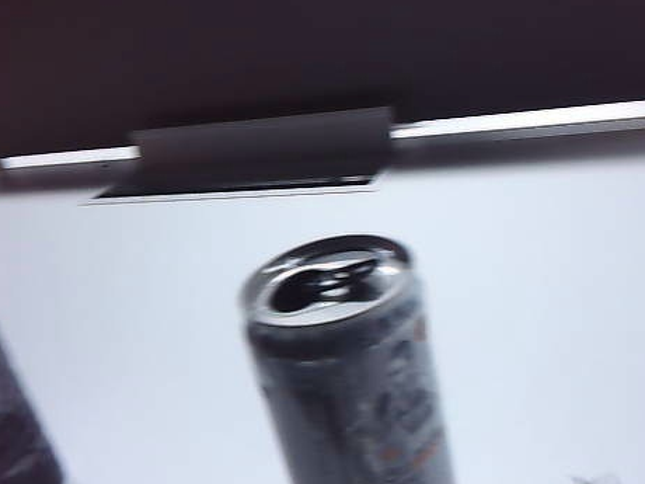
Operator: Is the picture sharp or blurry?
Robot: It is blurry, especially around the lower part of the photo.
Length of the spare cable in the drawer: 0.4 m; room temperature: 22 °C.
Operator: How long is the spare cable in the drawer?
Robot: The spare cable is 0.4 m long.
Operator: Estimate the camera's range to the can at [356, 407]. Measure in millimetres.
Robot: 181 mm
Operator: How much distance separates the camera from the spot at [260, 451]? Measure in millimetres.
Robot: 347 mm
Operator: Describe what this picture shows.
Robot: An opened grey drink can stands on a white surface, with a dark flap-like piece at the surface's far edge and a dark area beyond it.
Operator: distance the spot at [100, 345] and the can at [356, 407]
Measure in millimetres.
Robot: 356 mm
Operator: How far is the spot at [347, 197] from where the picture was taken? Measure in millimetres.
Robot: 638 mm
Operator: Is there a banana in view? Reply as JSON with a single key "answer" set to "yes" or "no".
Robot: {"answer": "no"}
